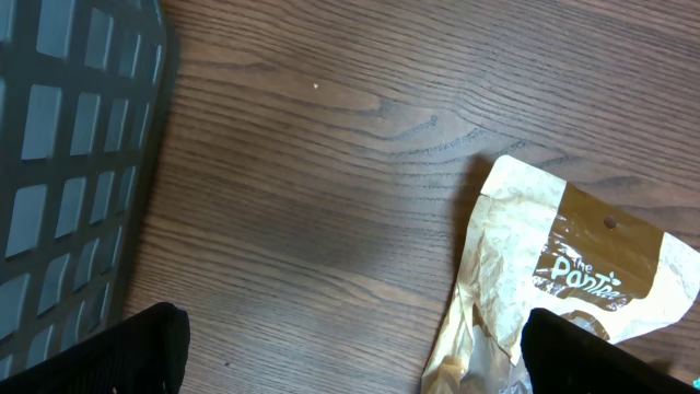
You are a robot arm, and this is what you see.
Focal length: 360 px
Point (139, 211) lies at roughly 24.2 centimetres from the camera.
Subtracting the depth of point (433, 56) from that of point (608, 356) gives -16.6 centimetres.
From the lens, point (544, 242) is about 20.2 centimetres away.
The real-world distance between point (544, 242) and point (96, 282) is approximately 25.3 centimetres.
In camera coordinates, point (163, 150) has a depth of 24.4 centimetres.
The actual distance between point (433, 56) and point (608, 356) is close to 20.7 centimetres.
